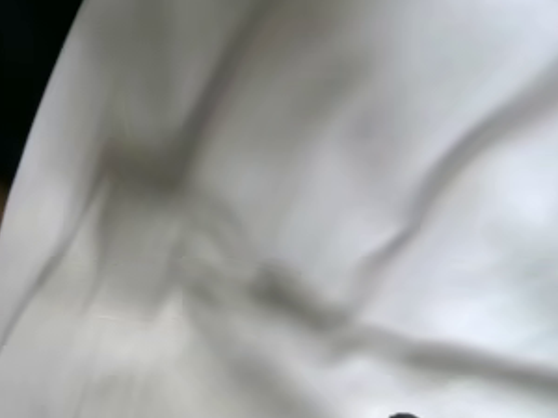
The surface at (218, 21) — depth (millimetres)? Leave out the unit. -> 224
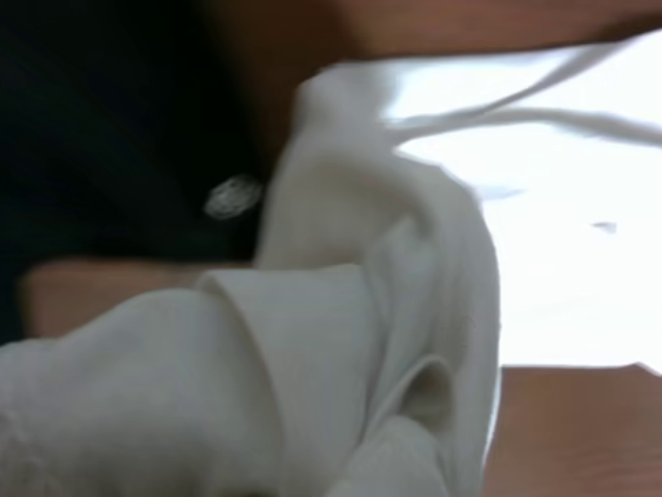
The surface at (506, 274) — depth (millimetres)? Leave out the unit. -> 257
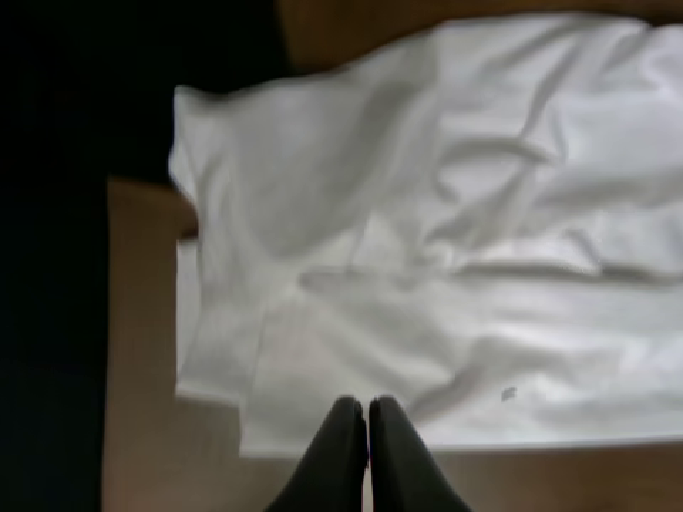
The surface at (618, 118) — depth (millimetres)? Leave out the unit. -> 265
